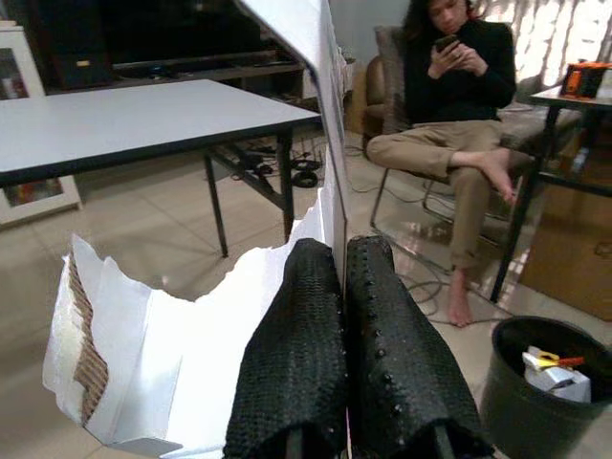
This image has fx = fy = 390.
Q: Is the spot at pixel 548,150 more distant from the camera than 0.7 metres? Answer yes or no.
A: Yes.
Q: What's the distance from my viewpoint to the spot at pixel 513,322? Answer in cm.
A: Approximately 89.4 centimetres.
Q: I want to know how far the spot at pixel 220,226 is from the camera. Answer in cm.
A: Approximately 143.4 centimetres.
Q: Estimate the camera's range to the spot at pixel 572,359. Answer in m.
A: Approximately 0.818 metres.
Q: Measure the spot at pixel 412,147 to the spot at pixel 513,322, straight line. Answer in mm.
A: Approximately 612 millimetres.
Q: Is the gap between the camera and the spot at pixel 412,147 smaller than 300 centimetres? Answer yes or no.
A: Yes.
